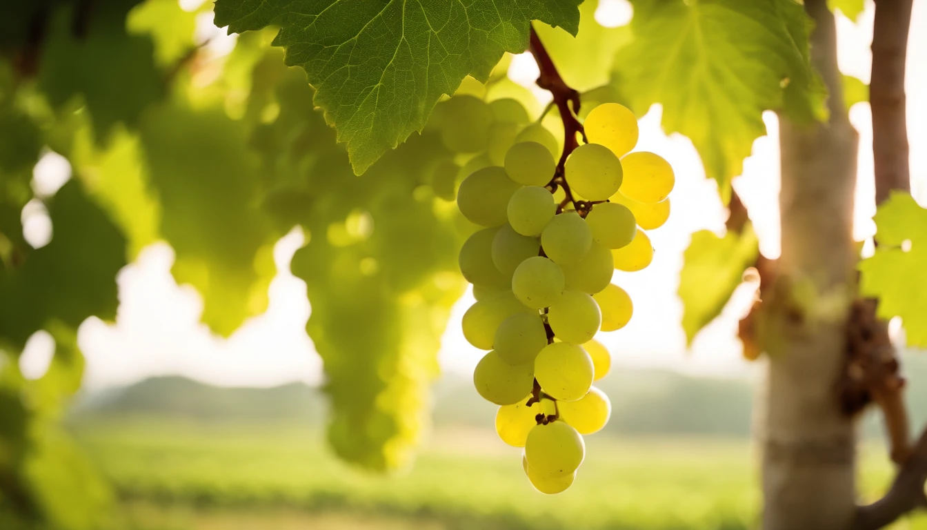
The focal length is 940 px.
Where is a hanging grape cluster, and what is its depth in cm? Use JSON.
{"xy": [554, 271], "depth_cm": 28.2}
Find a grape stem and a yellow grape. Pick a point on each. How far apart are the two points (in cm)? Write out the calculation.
Grape stem: at (565, 115), depth: about 29.8 cm
Yellow grape: at (490, 317), depth: about 29.6 cm
Gap across the image: about 6.9 cm
Depth gap = 29.8 - 29.6 = 0.2 cm
Total distance = sqrt(gap across the image^2 + depth gap^2) = sqrt(6.9^2 + 0.2^2) = 6.9 cm
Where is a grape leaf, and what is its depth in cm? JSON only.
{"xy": [713, 274], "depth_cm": 46.4}
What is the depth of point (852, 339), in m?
0.463
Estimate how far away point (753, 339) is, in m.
0.476
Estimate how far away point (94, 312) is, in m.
0.548
